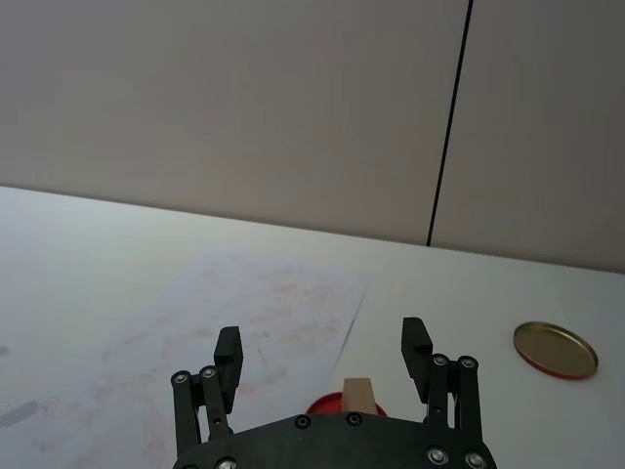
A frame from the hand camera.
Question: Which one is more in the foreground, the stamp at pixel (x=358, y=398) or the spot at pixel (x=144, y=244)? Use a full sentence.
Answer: The nearer to the camera, of the stamp at pixel (x=358, y=398) and the spot at pixel (x=144, y=244), is the stamp at pixel (x=358, y=398).

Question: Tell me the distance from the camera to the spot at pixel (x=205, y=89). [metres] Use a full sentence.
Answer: In camera coordinates, the spot at pixel (x=205, y=89) has a depth of 0.480 m.

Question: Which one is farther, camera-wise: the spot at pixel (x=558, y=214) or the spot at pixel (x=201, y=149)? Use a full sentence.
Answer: Looking at the spot at pixel (x=558, y=214) and the spot at pixel (x=201, y=149), the one further back is the spot at pixel (x=201, y=149).

